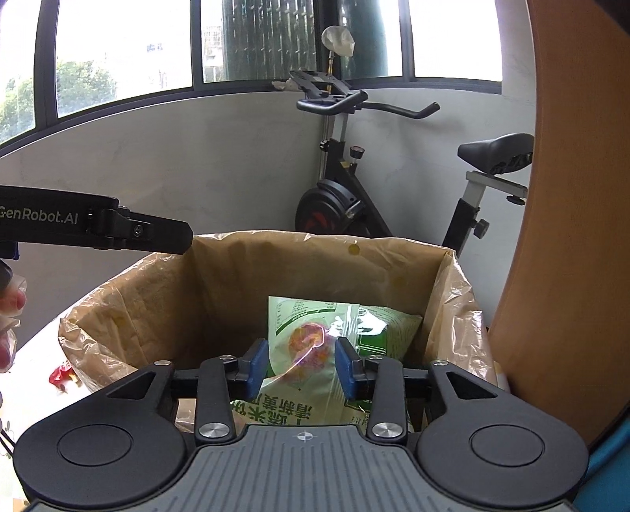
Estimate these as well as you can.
### What depth does the camera see the spot at [387, 249] at, in cm?
approx. 25.5 cm

### What depth does the camera see the plastic-lined cardboard box at [307, 272] at, in cm?
approx. 28.9 cm

### What depth does the camera see the spot at [338, 182] at, in cm?
approx. 111.7 cm

